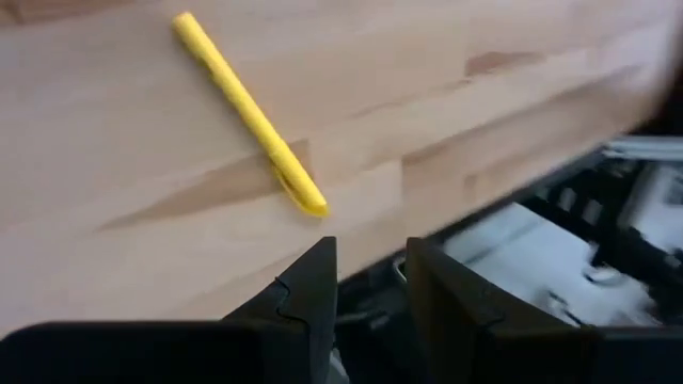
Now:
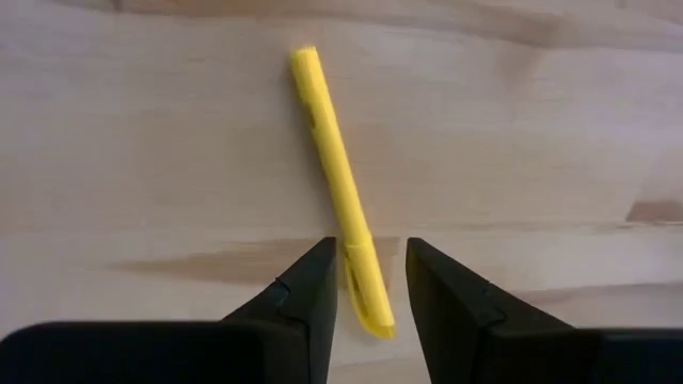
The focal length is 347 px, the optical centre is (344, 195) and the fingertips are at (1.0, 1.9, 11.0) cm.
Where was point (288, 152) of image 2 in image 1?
[199, 99]
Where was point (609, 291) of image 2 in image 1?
[475, 132]
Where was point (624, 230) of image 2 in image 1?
[468, 84]
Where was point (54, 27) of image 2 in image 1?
out of view
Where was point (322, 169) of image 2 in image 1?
[230, 104]
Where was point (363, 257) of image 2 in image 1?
[285, 160]
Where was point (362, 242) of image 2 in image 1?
[279, 148]
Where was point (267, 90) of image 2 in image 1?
[165, 55]
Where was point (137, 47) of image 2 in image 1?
[49, 49]
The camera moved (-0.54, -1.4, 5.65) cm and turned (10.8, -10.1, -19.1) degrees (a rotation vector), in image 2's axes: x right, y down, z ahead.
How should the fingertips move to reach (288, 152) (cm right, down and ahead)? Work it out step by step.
Same point in image 1: (199, 99)
Lens distortion: small, but the point shifts too little to triangulate reliably
Depth by eye ≈ 13.4 cm
Right of the camera = (x - centre x) × depth / focal length = (288 - 344) × 13.4 / 347 = -2.2 cm
Down from the camera = (y - centre y) × depth / focal length = (152 - 195) × 13.4 / 347 = -1.7 cm
From the fingertips = (right, down, depth) - fingertips = (-2.2, -1.7, 13.4) - (1.0, 1.9, 11.0) = (-3.2, -3.6, 2.4) cm
Is that point where the fingertips would close? no
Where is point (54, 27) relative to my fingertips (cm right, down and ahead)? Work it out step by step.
Same point in image 1: out of view, so can't triangulate
Depth by eye ≈ 10.0 cm
Right of the camera = (x - centre x) × depth / focal length = (54 - 344) × 10.0 / 347 = -8.4 cm
Down from the camera = (y - centre y) × depth / focal length = (27 - 195) × 10.0 / 347 = -4.8 cm
From the fingertips = (right, down, depth) - fingertips = (-8.4, -4.8, 10.0) - (1.0, 1.9, 11.0) = (-9.4, -6.7, -1.0) cm
Is that point where the fingertips would close? no
